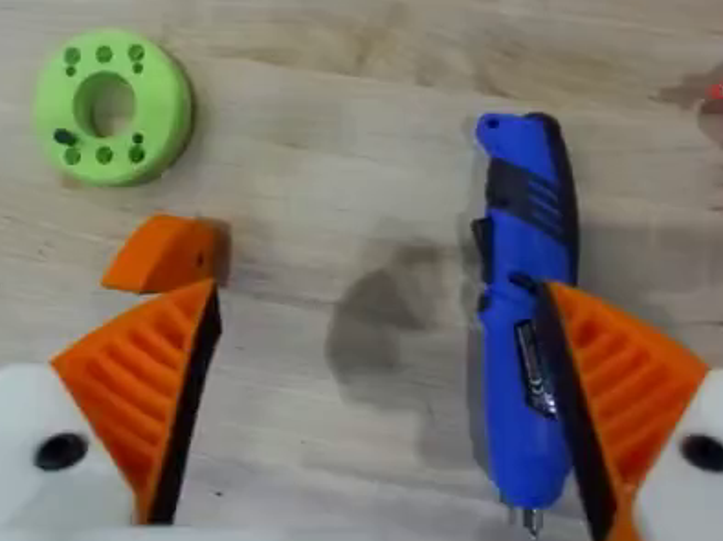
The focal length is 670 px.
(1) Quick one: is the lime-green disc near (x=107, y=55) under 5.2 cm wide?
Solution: No
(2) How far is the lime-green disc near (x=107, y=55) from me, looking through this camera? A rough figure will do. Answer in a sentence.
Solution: Measured from the camera, the lime-green disc near (x=107, y=55) is 39 cm away.
